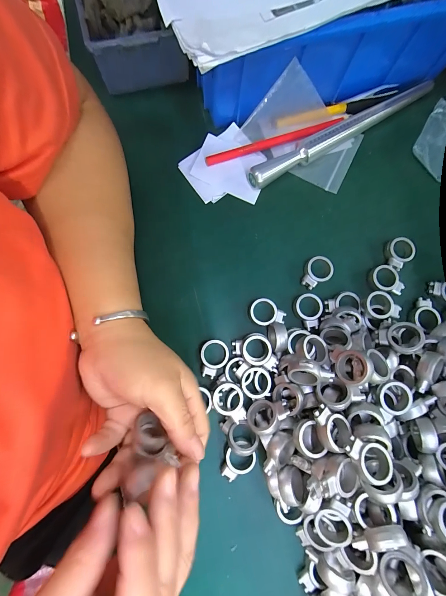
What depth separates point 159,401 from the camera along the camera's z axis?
0.544ft

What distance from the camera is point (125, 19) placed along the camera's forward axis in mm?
248

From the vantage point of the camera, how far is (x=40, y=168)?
0.172 m

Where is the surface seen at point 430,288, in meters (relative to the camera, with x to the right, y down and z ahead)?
(0.205, -0.009, 0.262)

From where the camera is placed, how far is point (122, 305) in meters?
0.188

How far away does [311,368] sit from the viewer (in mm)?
200

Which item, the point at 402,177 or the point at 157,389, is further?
the point at 402,177

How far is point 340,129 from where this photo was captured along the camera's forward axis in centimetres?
27.2

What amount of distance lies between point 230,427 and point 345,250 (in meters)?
0.206

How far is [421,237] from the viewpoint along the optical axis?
10.76 inches

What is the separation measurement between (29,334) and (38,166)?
0.108m

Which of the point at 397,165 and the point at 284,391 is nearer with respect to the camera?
the point at 284,391

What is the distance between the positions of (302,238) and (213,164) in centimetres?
12.0

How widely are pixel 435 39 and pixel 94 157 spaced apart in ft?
1.082

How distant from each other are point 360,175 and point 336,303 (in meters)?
0.149

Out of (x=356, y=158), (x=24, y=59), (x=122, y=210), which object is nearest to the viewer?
(x=24, y=59)

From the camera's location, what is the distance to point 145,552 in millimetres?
123

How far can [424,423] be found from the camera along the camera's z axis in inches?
8.17

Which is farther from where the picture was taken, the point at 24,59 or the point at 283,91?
the point at 283,91

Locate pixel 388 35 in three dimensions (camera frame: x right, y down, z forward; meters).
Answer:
(0.145, -0.230, 0.233)

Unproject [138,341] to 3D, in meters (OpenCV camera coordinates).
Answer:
(-0.057, 0.030, 0.177)

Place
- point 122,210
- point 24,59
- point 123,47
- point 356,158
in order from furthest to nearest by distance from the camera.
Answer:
point 356,158, point 123,47, point 122,210, point 24,59

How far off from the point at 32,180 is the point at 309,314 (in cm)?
24.2
